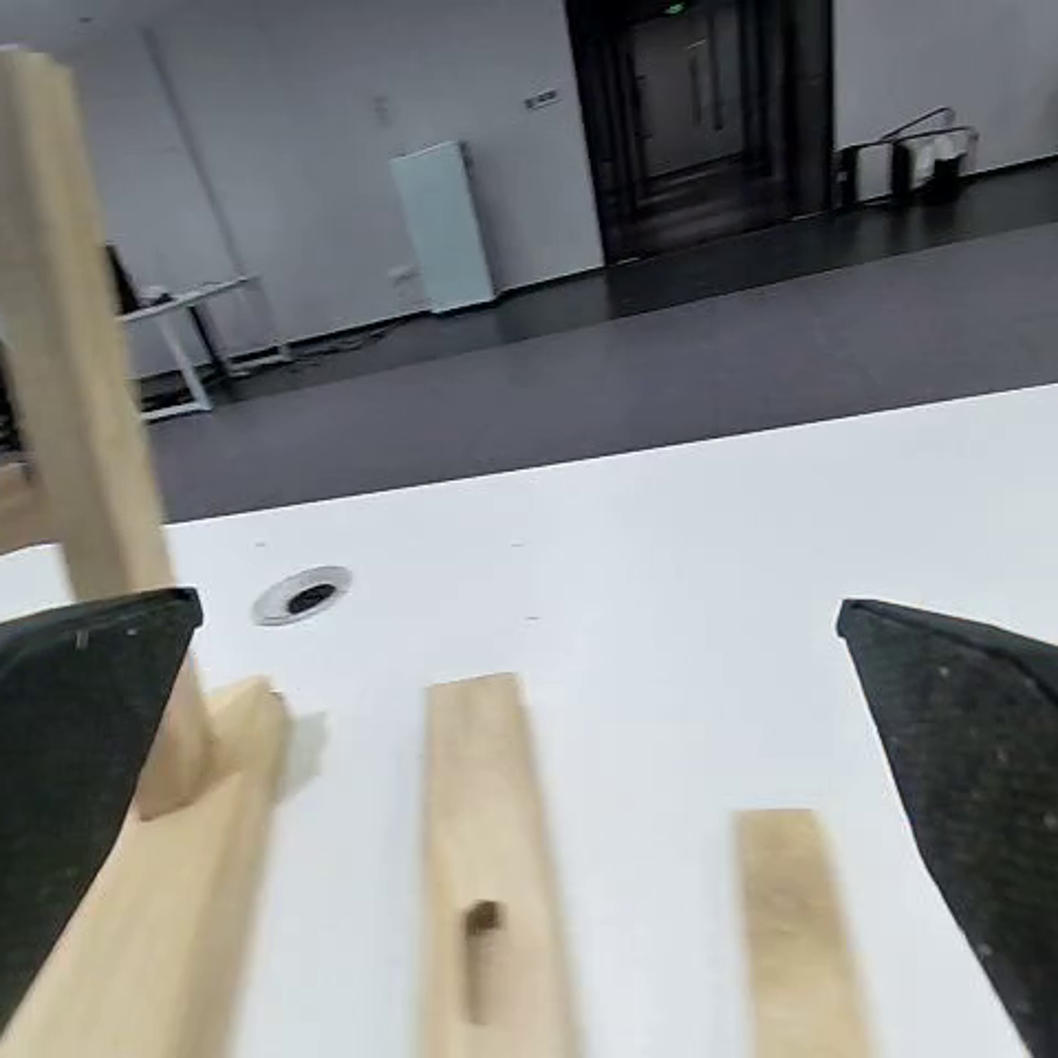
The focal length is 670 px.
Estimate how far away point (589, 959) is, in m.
0.172
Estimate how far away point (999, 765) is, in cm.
6.6
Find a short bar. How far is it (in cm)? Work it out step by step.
Position in the image: (807, 929)
Edge pixels: (743, 941), (848, 929)
Apparent span = √((848 − 743)² + (941 − 929)²) = 106 px
True span ≈ 2.4 cm
Depth = focal length × true span ÷ apparent span = 670 × 2.4 ÷ 106 = 15.2 cm
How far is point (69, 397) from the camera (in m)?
0.174
